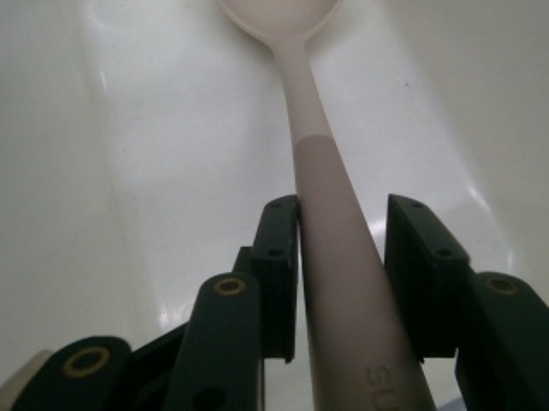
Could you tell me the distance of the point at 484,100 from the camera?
181 millimetres

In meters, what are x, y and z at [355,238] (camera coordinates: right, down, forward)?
(0.019, 0.008, 0.087)

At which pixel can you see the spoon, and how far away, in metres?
(331, 213), 0.093 metres

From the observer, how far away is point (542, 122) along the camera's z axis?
0.153 meters

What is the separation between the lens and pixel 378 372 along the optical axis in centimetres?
6.1

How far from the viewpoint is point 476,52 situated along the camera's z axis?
0.586ft

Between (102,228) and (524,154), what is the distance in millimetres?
193

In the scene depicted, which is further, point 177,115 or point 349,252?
point 177,115

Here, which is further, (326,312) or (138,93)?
(138,93)

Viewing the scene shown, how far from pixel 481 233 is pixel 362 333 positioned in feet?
0.488

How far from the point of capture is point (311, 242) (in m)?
0.091

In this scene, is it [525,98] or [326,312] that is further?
[525,98]

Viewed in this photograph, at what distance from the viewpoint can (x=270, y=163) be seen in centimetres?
19.6

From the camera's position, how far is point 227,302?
0.065 meters

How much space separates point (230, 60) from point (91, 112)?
0.079 metres

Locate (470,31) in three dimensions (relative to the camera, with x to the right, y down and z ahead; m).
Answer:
(0.099, -0.088, 0.179)

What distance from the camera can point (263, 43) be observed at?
0.732 ft

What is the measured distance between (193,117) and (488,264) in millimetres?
171
